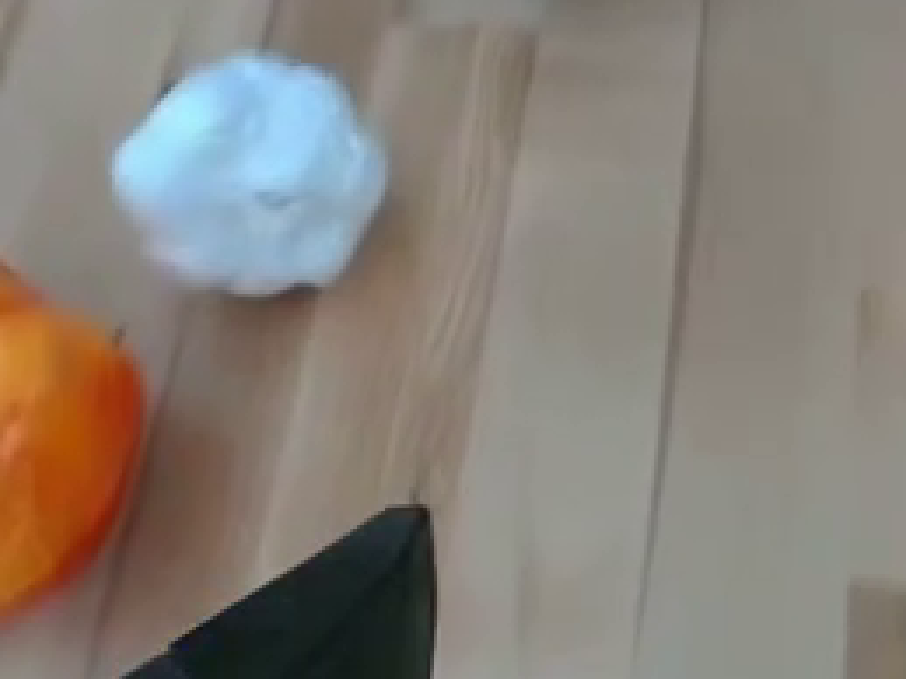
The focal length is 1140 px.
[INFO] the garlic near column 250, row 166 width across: 55 mm
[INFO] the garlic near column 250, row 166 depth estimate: 249 mm
